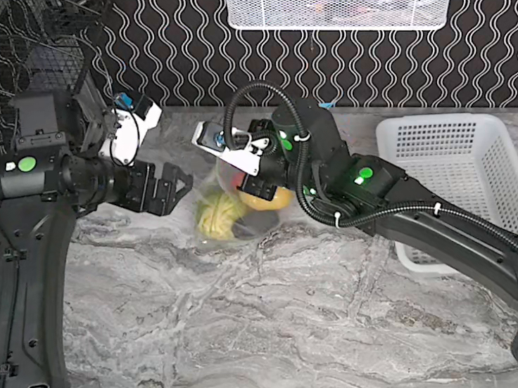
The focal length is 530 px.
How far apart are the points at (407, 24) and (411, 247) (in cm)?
49.2
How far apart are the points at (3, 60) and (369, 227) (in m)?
0.748
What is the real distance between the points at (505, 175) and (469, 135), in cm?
12.1
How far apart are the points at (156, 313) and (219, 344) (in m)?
0.127
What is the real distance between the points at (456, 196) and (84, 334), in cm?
73.8
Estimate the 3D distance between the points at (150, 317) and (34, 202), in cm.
49.5
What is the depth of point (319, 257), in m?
0.993
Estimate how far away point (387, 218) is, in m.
0.562
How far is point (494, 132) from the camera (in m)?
1.073
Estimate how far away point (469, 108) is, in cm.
127.7
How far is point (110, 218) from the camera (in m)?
1.044
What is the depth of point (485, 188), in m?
1.081
